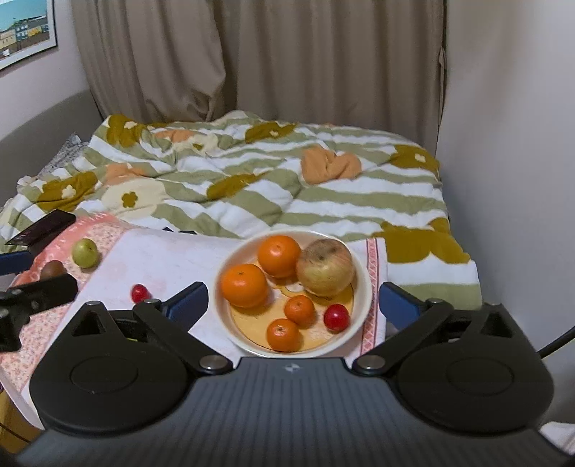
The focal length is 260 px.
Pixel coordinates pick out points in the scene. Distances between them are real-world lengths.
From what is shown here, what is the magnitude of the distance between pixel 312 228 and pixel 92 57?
1774 millimetres

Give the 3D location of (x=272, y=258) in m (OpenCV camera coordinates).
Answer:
(-0.023, 0.048, 0.339)

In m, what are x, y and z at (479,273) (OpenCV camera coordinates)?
(0.616, 0.170, 0.708)

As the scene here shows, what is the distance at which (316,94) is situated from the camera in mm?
1288

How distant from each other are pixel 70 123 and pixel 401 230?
1.830 metres

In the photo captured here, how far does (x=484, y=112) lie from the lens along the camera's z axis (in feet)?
2.196

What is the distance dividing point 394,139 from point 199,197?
2.831ft

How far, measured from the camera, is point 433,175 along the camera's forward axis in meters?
0.854

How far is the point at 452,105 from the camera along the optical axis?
929 mm

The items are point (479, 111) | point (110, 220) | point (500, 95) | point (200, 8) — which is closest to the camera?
point (110, 220)

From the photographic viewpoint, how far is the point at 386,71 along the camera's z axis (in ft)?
3.754

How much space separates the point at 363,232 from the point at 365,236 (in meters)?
0.015

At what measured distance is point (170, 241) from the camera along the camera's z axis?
43.1 cm

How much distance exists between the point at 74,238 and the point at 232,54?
1172 mm

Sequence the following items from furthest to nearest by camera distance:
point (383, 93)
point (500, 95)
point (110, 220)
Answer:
1. point (383, 93)
2. point (500, 95)
3. point (110, 220)

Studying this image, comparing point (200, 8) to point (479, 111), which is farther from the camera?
point (200, 8)

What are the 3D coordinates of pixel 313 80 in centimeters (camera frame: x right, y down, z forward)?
(11.4, -72.0, 124.2)

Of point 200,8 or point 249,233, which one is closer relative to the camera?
point 249,233

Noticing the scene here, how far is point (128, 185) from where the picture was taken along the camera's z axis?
0.857 metres

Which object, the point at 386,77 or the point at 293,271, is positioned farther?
the point at 386,77

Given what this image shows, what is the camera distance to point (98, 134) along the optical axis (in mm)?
1039

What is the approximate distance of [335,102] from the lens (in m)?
1.287

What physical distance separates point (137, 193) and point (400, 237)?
83.8cm
